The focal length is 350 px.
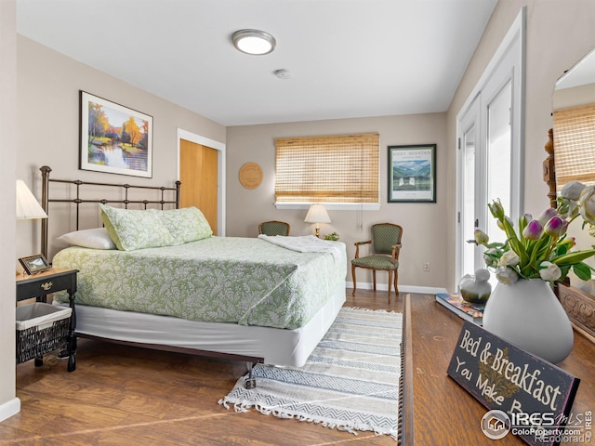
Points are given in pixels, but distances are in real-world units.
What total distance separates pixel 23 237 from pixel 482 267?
355cm

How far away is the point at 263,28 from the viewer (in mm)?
2588

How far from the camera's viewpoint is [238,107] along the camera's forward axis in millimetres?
4656

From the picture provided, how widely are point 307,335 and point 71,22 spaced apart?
2791 millimetres

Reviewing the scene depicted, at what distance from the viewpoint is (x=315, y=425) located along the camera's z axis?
1.91 metres

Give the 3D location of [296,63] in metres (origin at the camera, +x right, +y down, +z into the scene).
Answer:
(-0.01, -1.45, 3.21)

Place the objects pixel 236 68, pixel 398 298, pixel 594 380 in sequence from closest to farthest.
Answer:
pixel 594 380
pixel 236 68
pixel 398 298

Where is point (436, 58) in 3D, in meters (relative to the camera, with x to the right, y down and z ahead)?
(1.22, -1.44, 3.09)

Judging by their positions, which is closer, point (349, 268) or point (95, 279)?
point (95, 279)

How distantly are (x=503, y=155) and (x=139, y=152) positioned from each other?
3492 mm

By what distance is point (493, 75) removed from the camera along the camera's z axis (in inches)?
93.0

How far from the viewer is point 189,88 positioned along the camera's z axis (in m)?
3.91

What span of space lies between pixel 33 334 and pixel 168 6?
7.48 ft

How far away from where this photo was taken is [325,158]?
531cm

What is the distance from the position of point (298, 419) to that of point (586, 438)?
1640 millimetres

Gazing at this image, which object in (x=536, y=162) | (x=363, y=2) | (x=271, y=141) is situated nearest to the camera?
(x=536, y=162)

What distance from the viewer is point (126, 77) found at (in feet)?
11.7

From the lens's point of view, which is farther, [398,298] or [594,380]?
[398,298]

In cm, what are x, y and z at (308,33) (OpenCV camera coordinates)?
(8, -143, 267)

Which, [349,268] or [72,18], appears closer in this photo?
[72,18]

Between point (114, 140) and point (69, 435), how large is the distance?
8.89 ft

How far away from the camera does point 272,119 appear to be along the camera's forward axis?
5312mm

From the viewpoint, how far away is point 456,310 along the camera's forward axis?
4.09ft
